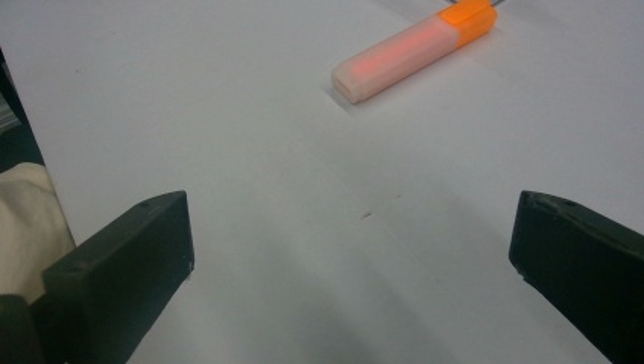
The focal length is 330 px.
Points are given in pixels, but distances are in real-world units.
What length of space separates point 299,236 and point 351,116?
7.7cm

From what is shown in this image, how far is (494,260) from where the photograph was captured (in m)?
0.14

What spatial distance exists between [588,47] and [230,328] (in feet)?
0.85

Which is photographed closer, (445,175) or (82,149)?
(445,175)

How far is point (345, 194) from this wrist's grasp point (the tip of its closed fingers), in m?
0.05

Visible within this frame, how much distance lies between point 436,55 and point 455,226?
0.11m

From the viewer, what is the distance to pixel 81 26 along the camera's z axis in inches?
9.94

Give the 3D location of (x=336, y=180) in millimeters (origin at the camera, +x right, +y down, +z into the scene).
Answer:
(8, -1, 169)

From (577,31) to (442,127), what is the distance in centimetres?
12.6

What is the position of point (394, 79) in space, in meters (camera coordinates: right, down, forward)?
(0.043, -0.060, 0.194)

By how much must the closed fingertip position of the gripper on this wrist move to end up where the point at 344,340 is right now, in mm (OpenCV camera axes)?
(0, 57, 18)

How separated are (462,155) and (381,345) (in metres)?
0.10

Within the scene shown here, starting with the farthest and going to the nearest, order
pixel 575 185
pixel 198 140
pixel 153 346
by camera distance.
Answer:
pixel 198 140, pixel 575 185, pixel 153 346

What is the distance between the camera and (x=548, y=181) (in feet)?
0.53

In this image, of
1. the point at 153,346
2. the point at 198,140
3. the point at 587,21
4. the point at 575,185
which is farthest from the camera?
the point at 587,21

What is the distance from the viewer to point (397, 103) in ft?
0.63

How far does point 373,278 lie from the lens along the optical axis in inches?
5.61

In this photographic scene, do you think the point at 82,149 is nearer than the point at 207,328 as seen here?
No

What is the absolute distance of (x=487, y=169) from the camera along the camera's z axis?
0.545 feet

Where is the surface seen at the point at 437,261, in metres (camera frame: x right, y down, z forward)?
(0.051, 0.035, 0.144)

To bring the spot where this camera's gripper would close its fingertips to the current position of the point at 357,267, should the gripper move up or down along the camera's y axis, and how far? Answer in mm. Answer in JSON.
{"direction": "down", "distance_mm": 31}

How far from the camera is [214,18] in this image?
0.807 ft

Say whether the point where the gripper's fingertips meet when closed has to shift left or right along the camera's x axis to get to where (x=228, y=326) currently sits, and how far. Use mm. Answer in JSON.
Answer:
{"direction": "left", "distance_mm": 47}

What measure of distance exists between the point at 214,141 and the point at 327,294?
10.5cm

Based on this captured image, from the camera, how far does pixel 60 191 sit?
0.577 feet

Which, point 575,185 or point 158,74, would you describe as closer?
point 575,185

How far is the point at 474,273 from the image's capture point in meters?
0.14
